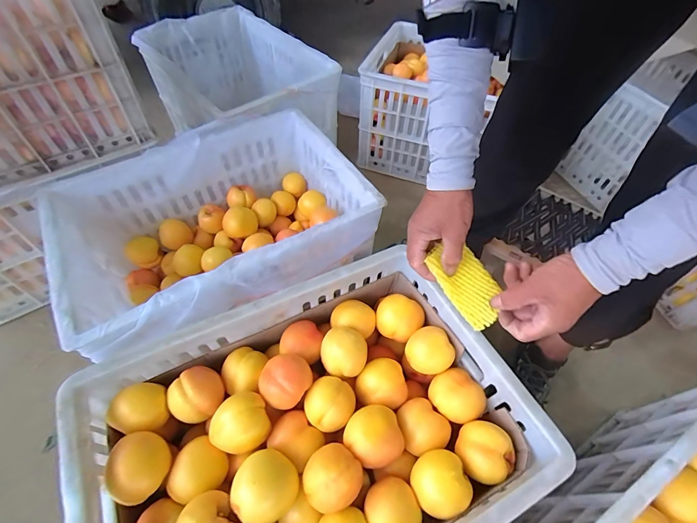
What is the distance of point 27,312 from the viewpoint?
0.78 metres

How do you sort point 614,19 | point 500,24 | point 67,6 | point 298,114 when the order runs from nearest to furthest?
point 500,24 < point 614,19 < point 67,6 < point 298,114

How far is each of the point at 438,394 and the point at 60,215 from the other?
656mm

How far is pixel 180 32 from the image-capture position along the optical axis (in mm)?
953

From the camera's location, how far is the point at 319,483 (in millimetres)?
387

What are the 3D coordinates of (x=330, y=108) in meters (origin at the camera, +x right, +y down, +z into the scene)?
(-0.048, -0.415, 0.934)

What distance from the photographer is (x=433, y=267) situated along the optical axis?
15.79 inches

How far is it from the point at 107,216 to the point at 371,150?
703mm

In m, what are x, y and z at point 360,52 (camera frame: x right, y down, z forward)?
(0.066, -1.156, 1.903)

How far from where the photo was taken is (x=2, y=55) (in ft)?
1.57

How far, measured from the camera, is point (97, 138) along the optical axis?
63.0 cm

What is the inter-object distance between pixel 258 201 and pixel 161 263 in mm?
251

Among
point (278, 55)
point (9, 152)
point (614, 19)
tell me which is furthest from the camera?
point (278, 55)

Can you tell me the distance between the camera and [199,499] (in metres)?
0.38

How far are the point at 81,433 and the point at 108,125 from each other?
0.52 metres

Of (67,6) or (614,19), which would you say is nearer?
(614,19)

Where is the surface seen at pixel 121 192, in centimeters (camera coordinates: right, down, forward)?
(-42.8, -13.0, 64.9)

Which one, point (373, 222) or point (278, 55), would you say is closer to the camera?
point (373, 222)

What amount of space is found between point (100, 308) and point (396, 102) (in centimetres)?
79.7

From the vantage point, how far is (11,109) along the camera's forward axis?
1.751 ft

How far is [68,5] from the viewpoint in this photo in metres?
0.48

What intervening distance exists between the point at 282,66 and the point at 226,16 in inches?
9.41

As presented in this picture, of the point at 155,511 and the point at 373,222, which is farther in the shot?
the point at 373,222
